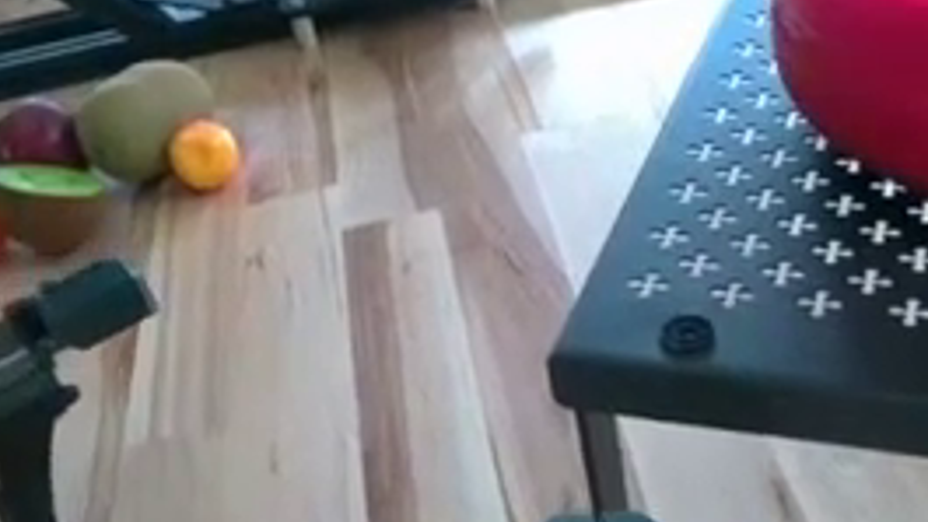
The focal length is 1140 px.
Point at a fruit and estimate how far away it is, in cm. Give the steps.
Pixel: (50, 201)
Endpoints: (49, 166), (49, 253)
Size in pixels = 253 - 166 = 87 px
Physical size ≈ 4.0 cm
Distance from the camera = focal length · physical size / size in pixels = 1140 · 4.0 / 87 = 52.4 cm
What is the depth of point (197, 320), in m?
0.47
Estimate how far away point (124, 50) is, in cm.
66.9
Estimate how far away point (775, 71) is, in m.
0.27
